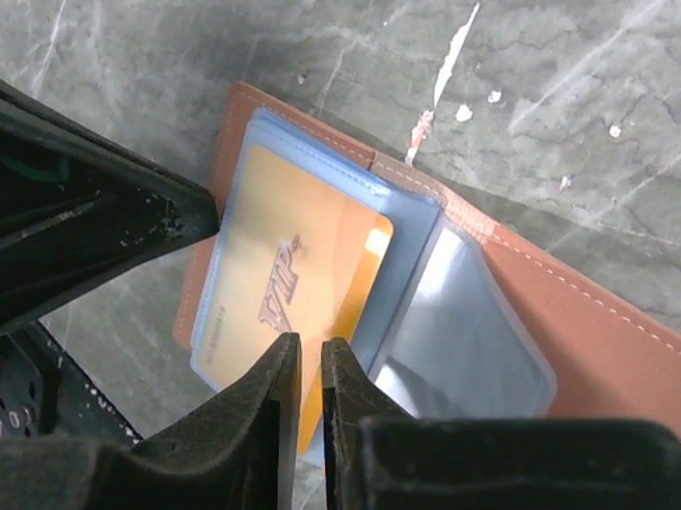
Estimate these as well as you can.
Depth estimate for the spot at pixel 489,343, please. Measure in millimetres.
140 millimetres

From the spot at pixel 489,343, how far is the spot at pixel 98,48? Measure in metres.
0.194 metres

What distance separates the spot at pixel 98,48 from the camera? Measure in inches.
8.9 inches

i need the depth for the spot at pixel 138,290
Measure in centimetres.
23.9 centimetres

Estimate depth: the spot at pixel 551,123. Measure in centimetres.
12.9 centimetres

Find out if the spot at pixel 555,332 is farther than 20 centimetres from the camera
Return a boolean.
false

